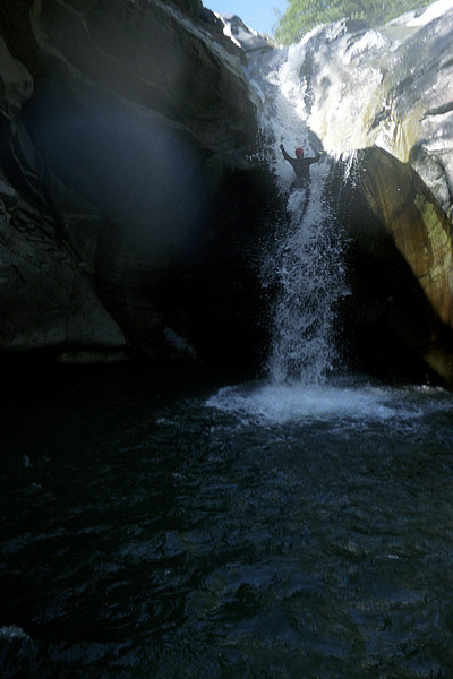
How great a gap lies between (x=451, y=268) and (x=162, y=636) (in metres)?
8.22

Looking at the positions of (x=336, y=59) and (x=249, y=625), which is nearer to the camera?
(x=249, y=625)

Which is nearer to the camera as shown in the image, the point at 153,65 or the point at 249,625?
the point at 249,625

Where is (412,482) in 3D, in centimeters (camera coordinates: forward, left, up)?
(494, -214, -164)

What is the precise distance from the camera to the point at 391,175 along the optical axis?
30.5ft

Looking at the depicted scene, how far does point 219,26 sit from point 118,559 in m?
13.8

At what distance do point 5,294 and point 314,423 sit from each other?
6359 mm

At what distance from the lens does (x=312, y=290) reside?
34.6ft

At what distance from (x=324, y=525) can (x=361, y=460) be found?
162 centimetres

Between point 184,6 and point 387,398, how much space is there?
10.3m

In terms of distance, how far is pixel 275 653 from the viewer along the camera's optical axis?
275 cm

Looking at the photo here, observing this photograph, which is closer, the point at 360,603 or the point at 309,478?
the point at 360,603

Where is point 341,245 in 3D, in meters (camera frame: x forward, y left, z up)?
(10.50, -2.80, 2.31)

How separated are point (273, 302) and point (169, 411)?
15.1 ft

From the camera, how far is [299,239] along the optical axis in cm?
1109

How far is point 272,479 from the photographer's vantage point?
16.7 ft

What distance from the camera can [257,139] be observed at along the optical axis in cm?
1273

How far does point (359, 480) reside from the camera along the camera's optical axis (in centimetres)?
501

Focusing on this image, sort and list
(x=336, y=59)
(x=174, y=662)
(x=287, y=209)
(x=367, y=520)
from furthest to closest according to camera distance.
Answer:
(x=336, y=59) > (x=287, y=209) > (x=367, y=520) > (x=174, y=662)

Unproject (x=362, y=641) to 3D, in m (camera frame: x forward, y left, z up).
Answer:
(2.81, -0.89, -1.97)

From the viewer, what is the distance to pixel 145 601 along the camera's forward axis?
126 inches

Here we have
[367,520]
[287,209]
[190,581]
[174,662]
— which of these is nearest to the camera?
[174,662]

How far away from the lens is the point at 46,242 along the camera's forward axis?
30.6 feet
